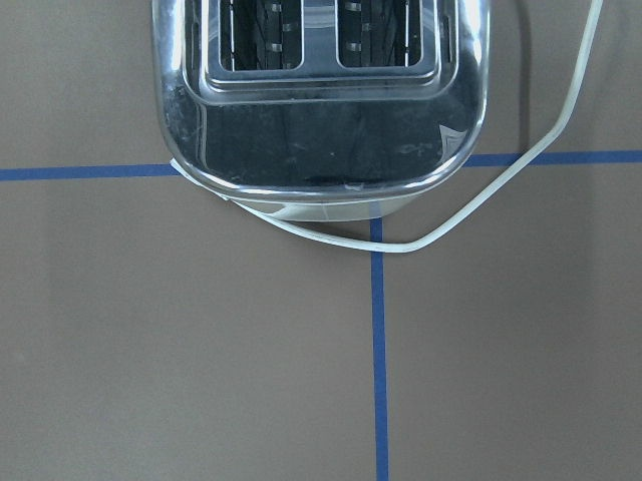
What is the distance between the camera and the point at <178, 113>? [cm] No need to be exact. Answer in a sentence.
Relative to the camera, the point at <178, 113> sits at a depth of 21 cm.
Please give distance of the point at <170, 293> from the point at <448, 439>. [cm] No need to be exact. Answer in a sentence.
Between the point at <170, 293> and the point at <448, 439>, the distance is 26 cm.
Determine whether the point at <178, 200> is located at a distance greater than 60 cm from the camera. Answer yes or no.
No.
